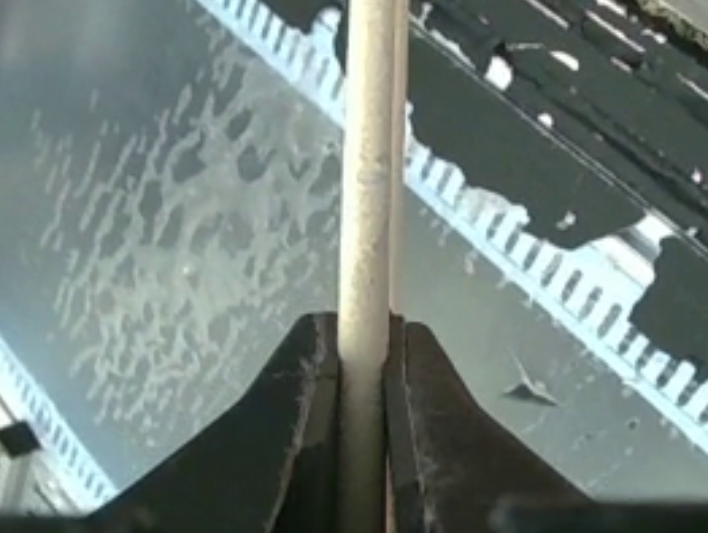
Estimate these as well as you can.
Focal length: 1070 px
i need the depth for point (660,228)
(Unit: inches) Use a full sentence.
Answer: Point (660,228) appears at a camera distance of 16.4 inches.
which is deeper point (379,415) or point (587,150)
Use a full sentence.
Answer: From the camera's viewpoint, the farther of point (379,415) and point (587,150) is point (587,150).
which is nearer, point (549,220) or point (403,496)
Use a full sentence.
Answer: Looking at point (549,220) and point (403,496), what sits nearer the lens is point (403,496).
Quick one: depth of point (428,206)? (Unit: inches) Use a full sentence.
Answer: From the lens, point (428,206) is about 19.4 inches away.
